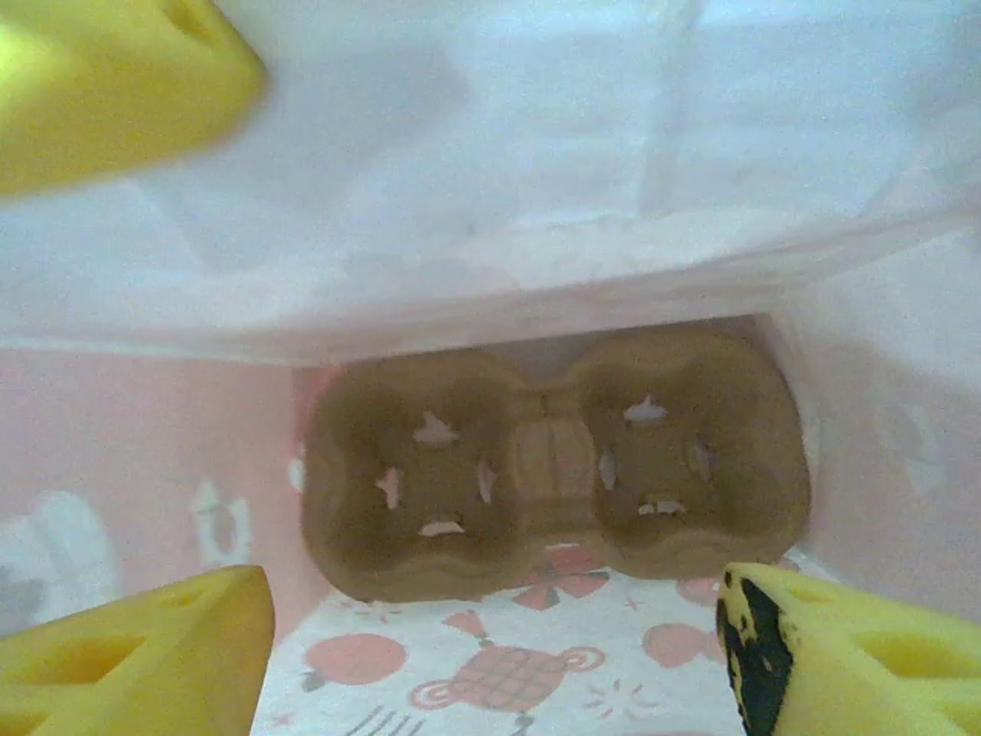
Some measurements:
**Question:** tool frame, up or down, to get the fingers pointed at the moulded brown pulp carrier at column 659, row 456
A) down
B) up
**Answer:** A

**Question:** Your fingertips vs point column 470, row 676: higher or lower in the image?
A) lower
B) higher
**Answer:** B

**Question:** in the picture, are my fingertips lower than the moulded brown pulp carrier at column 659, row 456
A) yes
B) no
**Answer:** A

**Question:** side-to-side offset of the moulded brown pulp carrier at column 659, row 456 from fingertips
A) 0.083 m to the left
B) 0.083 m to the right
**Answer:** B

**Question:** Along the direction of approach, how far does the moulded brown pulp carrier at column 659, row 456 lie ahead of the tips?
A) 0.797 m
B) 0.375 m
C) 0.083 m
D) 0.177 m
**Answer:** D

